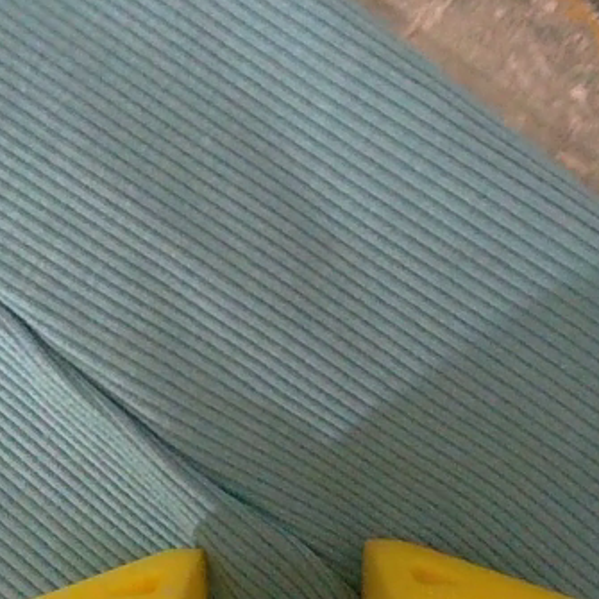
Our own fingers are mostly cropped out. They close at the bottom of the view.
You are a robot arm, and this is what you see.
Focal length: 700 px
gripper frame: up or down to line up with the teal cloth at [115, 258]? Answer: Up
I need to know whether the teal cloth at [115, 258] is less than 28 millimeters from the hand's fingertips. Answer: Nope
